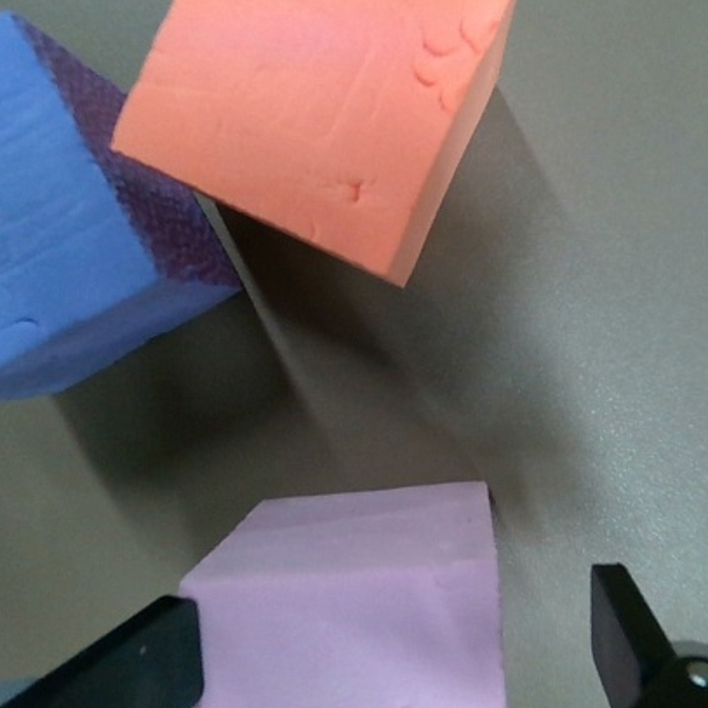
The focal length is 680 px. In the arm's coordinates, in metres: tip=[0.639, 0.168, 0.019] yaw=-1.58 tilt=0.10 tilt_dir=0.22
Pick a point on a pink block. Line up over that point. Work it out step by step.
Pink block: at (352, 620)
Where the gripper would land: (394, 578)
Offset right in the image ≈ -0.005 m
Offset up in the image ≈ 0.006 m, after correcting for the viewing angle (in raw pixels, the point is below the landing spot)
Image right, in the arm's axes = (cos(yaw), sin(yaw)) = (cos(-1.58), sin(-1.58)) = (-0.009, -1.000)
Image up, in the arm's axes = (-sin(yaw), cos(yaw)) = (1.000, -0.009)
Move = offset right * image right + offset up * image up = -0.005 * (-0.009, -1.000) + 0.006 * (1.000, -0.009) = (0.006, 0.005) m
Target = tip + move = (0.639, 0.168) + (0.006, 0.005) = (0.645, 0.173) m
Length of the move = sqrt(0.006^2 + 0.005^2) = 0.008 m
Already lined up (within 0.02 m)? 0.008 < 0.02, so yes
